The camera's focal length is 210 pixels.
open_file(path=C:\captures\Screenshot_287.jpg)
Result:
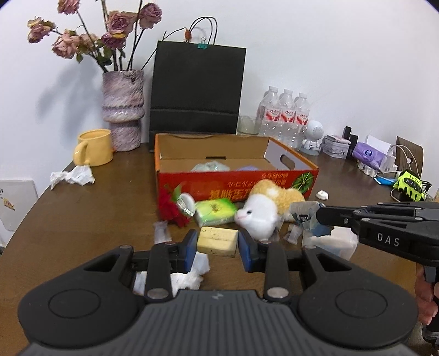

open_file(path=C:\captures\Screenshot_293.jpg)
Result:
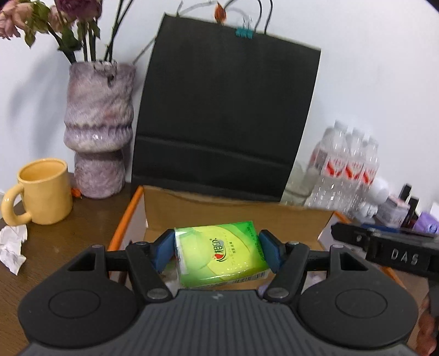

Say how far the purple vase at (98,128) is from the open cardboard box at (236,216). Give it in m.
0.251 metres.
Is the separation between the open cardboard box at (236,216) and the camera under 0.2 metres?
No.
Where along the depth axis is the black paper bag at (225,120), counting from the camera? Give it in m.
0.292 metres.
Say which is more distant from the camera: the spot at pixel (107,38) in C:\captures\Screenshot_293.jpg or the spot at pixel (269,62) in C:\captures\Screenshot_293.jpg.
The spot at pixel (107,38) in C:\captures\Screenshot_293.jpg.
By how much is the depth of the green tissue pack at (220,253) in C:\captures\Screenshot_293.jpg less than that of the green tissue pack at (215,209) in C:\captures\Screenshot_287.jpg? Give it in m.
0.197 metres.
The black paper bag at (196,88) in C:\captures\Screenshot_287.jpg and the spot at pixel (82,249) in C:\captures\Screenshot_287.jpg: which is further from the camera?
The black paper bag at (196,88) in C:\captures\Screenshot_287.jpg.
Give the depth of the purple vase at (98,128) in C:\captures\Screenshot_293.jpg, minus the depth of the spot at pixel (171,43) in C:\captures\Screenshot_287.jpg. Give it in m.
-0.179 metres.
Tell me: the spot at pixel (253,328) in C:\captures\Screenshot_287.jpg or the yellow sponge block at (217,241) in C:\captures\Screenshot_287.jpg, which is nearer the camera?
The spot at pixel (253,328) in C:\captures\Screenshot_287.jpg.
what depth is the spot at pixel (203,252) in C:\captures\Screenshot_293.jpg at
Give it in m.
0.125 metres.
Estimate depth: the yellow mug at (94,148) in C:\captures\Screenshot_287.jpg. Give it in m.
0.436 metres.
